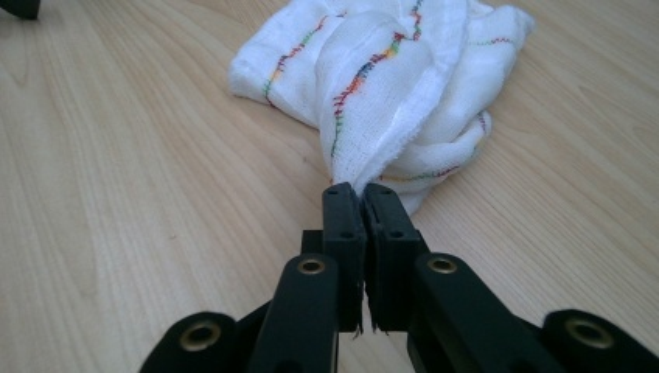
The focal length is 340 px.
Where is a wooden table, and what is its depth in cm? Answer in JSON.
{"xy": [117, 193], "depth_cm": 16.5}
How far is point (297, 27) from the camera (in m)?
0.21
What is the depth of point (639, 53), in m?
0.24
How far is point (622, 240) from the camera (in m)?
0.17
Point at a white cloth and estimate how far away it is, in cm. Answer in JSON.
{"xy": [389, 86], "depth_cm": 13.3}
